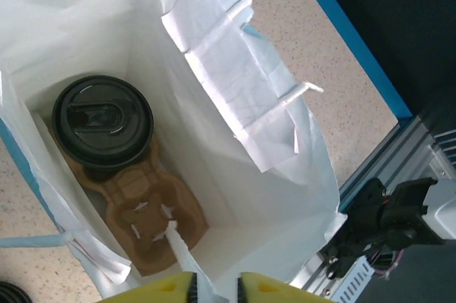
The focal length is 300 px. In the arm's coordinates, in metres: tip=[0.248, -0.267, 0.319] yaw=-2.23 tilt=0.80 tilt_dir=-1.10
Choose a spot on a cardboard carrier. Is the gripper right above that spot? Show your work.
Cardboard carrier: pixel (152, 225)
Going straight down, the gripper lands at: (120, 257)
Gap right in the image: about 0.036 m
Gap up in the image: about 0.040 m
Image right, in the arm's axes = (cos(yaw), sin(yaw)) = (cos(-2.23), sin(-2.23)) = (-0.612, -0.790)
Image up, in the arm's axes = (-sin(yaw), cos(yaw)) = (0.790, -0.612)
Move = gap right * image right + gap up * image up = 0.036 * (-0.612, -0.790) + 0.040 * (0.790, -0.612) = (0.010, -0.053) m
New position = tip + move = (0.248, -0.267) + (0.010, -0.053) = (0.258, -0.320) m
Distance to move = sqrt(0.010^2 + (-0.053)^2) = 0.054 m
Lined up (within 0.02 m)? 0.054 >= 0.02, so no
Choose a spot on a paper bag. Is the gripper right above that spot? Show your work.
Paper bag: pixel (273, 194)
Going straight down, the gripper lands at: (120, 257)
Gap right in the image: about 0.087 m
Gap up in the image: about 0.052 m
Image right, in the arm's axes = (cos(yaw), sin(yaw)) = (cos(-2.23), sin(-2.23)) = (-0.612, -0.790)
Image up, in the arm's axes = (-sin(yaw), cos(yaw)) = (0.790, -0.612)
Move = gap right * image right + gap up * image up = 0.087 * (-0.612, -0.790) + 0.052 * (0.790, -0.612) = (-0.012, -0.101) m
New position = tip + move = (0.248, -0.267) + (-0.012, -0.101) = (0.236, -0.368) m
Distance to move = sqrt((-0.012)^2 + (-0.101)^2) = 0.102 m
Lined up (within 0.02 m)? 0.102 >= 0.02, so no
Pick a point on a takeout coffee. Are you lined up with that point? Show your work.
Takeout coffee: pixel (102, 121)
Going straight down, the gripper lands at: (120, 257)
Gap right in the image: about -0.036 m
Gap up in the image: about 0.119 m
Image right, in the arm's axes = (cos(yaw), sin(yaw)) = (cos(-2.23), sin(-2.23)) = (-0.612, -0.790)
Image up, in the arm's axes = (-sin(yaw), cos(yaw)) = (0.790, -0.612)
Move = gap right * image right + gap up * image up = -0.036 * (-0.612, -0.790) + 0.119 * (0.790, -0.612) = (0.116, -0.044) m
New position = tip + move = (0.248, -0.267) + (0.116, -0.044) = (0.364, -0.311) m
Distance to move = sqrt(0.116^2 + (-0.044)^2) = 0.124 m
Lined up (within 0.02 m)? 0.124 >= 0.02, so no
